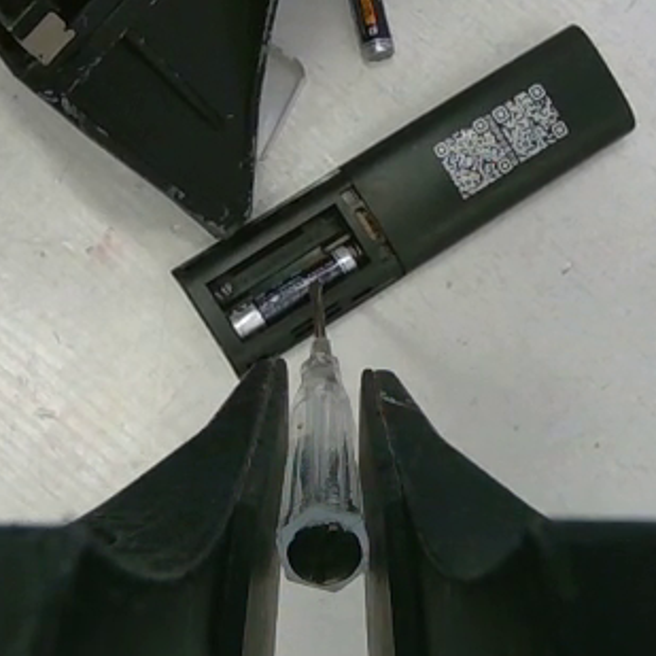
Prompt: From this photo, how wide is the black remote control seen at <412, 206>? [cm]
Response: roughly 3.8 cm

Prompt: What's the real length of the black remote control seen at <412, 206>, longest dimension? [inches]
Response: roughly 5.8 in

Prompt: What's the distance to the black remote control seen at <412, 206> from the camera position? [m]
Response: roughly 0.255 m

